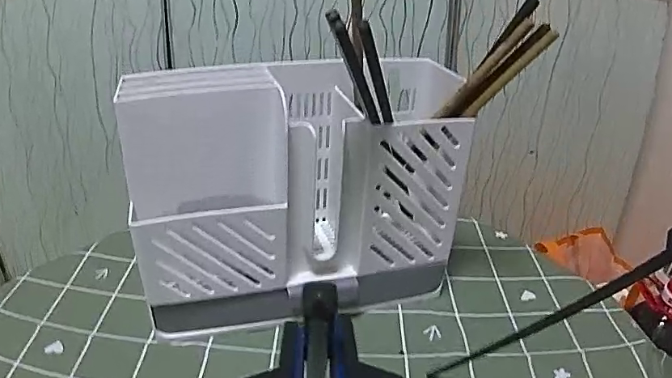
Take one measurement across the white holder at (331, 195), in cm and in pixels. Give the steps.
True span ≈ 23.8 cm
Opposite edges: (133, 209), (466, 166)
Span in pixels = √((466 - 133)² + (209 - 166)²) = 336 px
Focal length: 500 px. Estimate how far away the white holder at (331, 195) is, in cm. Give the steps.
Depth = focal length × true span / span in pixels = 500 × 23.8 / 336 = 35.4 cm
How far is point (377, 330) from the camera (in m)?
0.382
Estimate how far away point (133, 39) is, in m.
0.734
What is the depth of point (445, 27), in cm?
73.3
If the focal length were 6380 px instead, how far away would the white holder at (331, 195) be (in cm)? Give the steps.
Depth = focal length × true span / span in pixels = 6380 × 23.8 / 336 = 451.9 cm
